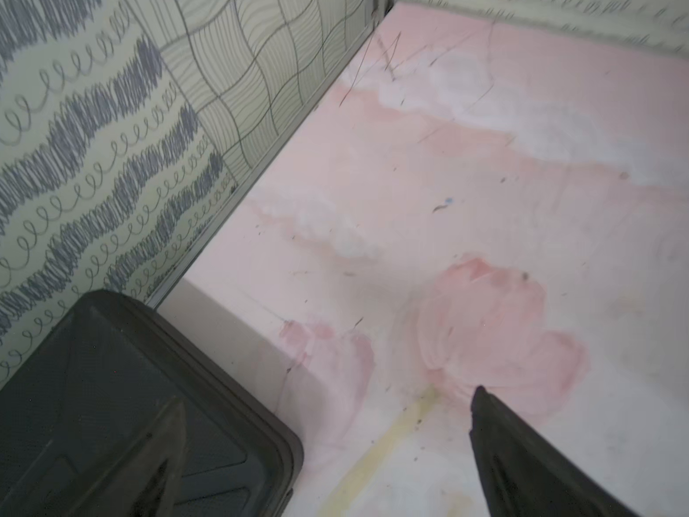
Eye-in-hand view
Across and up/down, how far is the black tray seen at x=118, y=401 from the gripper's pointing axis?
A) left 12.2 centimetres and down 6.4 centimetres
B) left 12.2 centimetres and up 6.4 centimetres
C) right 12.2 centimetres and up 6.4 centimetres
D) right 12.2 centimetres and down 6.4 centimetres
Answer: A
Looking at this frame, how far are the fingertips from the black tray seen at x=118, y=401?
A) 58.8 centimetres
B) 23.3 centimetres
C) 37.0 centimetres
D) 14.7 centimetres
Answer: D
